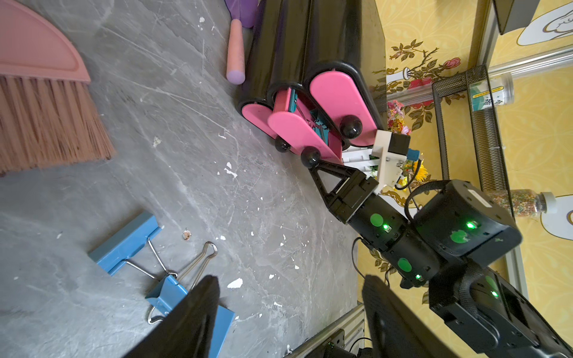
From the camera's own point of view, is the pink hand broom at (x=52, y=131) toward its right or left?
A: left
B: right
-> A
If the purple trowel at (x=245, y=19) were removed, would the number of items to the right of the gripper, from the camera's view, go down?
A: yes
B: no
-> B
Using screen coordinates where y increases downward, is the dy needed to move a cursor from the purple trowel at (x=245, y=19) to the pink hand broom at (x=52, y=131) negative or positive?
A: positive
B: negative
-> A
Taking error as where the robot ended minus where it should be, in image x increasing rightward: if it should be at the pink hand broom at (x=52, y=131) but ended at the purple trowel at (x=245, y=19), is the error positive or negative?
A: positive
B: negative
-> A
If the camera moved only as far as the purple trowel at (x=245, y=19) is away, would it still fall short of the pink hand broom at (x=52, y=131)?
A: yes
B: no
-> B
